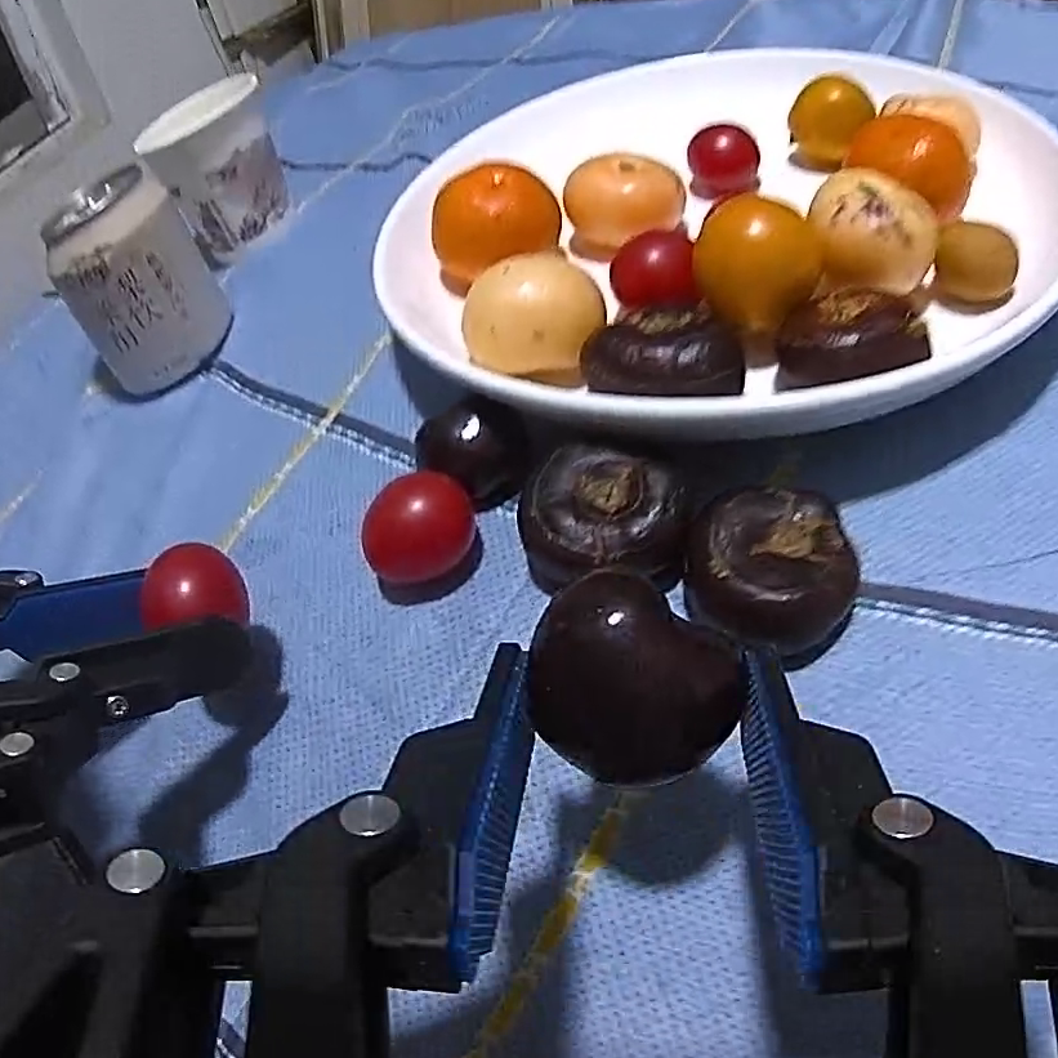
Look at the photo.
Scanning the photo from top to bottom, which of the paper cup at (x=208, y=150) or the red tomato at (x=415, y=527) would you reach first?
the paper cup
If the robot shifts sideways to the camera's left, does it go away from or toward the white plate at (x=1031, y=191)?
away from
If a printer prints this photo starting from its bottom edge, which of the red tomato at (x=415, y=527) or the paper cup gets printed first?
the red tomato
Is `depth(the dark fruit at (x=630, y=691)) - depth(the paper cup)` negative or positive?
negative
If a line-scan sensor read this frame column by column starting from the left edge, which would it capture first, the red tomato at (x=415, y=527) or the paper cup?
the paper cup
To push the white plate at (x=1031, y=191) out of the shot without it ever being centred, should the camera turn left or right?
left
